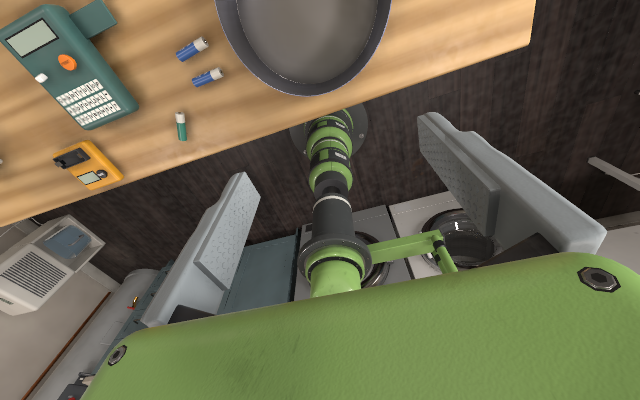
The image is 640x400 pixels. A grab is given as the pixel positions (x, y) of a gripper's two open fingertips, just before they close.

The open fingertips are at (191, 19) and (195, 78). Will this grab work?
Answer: No

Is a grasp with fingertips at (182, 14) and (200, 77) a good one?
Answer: No

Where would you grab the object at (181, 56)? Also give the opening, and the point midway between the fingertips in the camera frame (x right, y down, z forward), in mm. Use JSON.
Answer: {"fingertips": [[182, 35], [201, 62]], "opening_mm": 39, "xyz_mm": [-194, -228, 358]}

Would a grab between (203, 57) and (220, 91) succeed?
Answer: Yes

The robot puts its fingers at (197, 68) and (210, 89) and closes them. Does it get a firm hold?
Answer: Yes

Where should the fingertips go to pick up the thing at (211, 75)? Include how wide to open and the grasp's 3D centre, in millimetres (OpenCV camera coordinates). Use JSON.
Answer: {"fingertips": [[201, 64], [215, 89]], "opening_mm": 38, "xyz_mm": [-179, -198, 379]}

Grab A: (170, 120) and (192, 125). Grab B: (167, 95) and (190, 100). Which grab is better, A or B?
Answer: A

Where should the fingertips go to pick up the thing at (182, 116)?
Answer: [[170, 123], [193, 128]]

